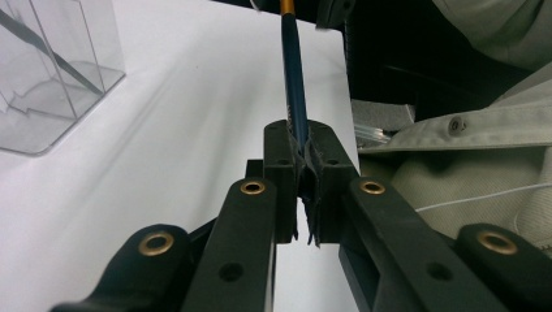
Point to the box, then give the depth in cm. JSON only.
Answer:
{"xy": [57, 72], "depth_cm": 19.8}

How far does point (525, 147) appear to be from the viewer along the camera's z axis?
0.710ft

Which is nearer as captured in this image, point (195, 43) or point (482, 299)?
point (482, 299)

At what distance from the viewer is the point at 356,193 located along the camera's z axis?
2.86 inches

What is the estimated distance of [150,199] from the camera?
194 mm

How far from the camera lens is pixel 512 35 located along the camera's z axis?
302mm

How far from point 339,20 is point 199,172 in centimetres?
14.7

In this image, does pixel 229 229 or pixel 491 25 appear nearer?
pixel 229 229

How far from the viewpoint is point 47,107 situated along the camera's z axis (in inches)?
7.82

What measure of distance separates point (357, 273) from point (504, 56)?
38.0 centimetres

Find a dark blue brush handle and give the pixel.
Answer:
[293, 78]

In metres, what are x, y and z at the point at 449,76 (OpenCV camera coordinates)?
(0.268, -0.124, 0.432)

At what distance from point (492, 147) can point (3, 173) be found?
35.7 centimetres

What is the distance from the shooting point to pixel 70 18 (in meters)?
0.20

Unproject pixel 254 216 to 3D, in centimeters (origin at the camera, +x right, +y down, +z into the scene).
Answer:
(-0.5, 1.4, 6.5)

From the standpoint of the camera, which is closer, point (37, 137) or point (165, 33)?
point (37, 137)

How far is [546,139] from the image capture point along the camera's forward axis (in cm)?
19.2

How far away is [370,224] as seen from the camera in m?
0.06

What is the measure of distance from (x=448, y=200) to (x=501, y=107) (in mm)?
90
